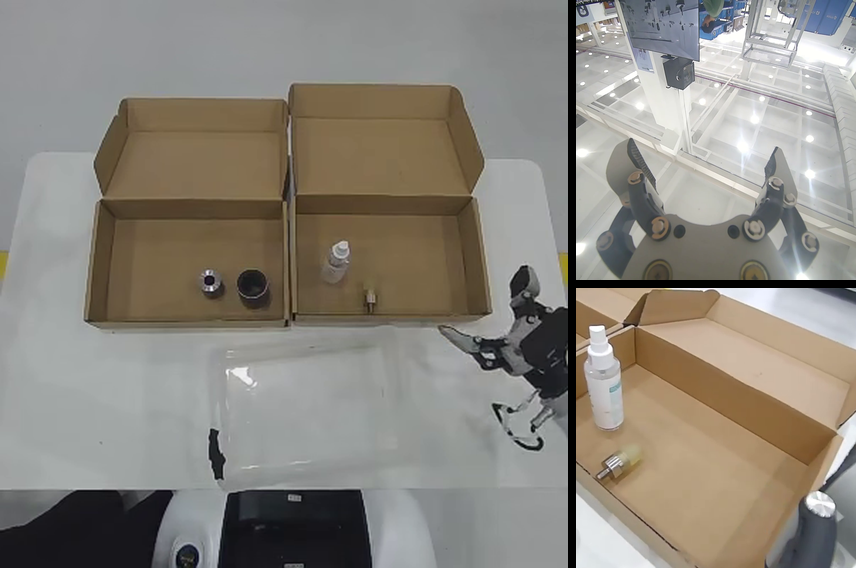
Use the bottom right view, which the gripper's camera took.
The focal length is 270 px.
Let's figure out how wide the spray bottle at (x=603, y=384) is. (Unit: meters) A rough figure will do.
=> Roughly 0.04 meters.
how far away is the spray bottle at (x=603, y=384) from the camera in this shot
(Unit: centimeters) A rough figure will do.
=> Roughly 30 centimeters.
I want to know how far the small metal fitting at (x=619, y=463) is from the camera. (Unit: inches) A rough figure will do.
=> Roughly 12 inches.
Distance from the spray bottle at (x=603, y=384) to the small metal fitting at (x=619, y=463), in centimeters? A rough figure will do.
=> Roughly 9 centimeters.
